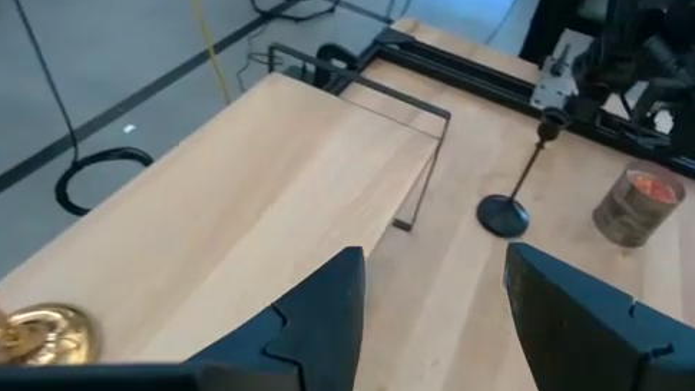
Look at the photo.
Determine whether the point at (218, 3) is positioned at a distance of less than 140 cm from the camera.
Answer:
Nope
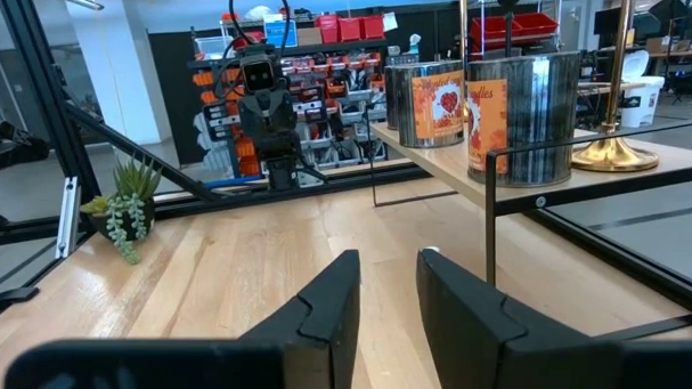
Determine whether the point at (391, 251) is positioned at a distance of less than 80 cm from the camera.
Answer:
Yep
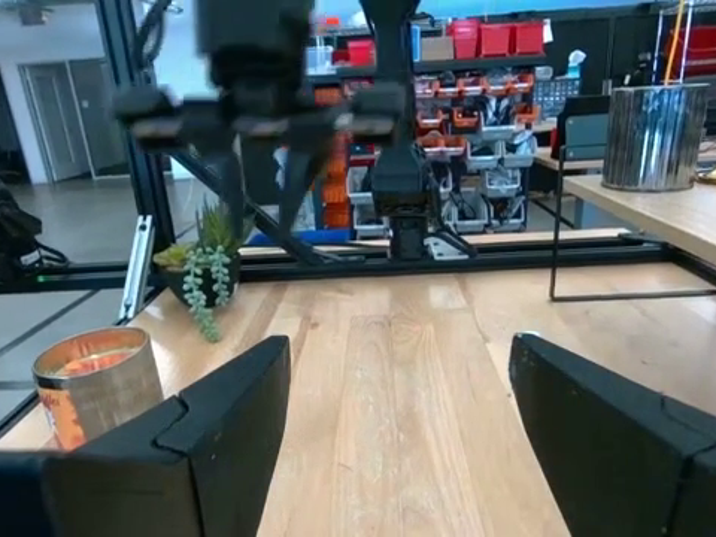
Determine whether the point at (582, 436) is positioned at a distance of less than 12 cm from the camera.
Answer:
Yep
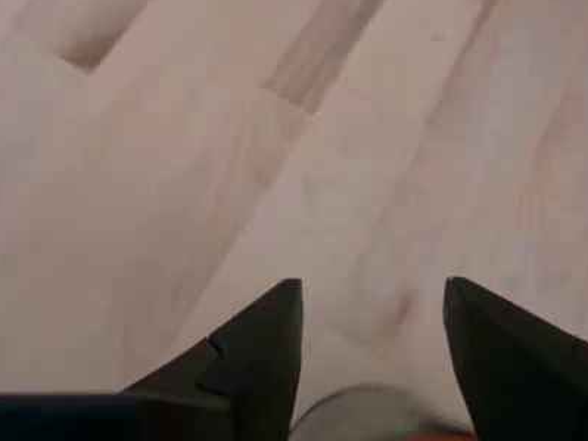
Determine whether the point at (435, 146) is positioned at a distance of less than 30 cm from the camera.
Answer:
Yep
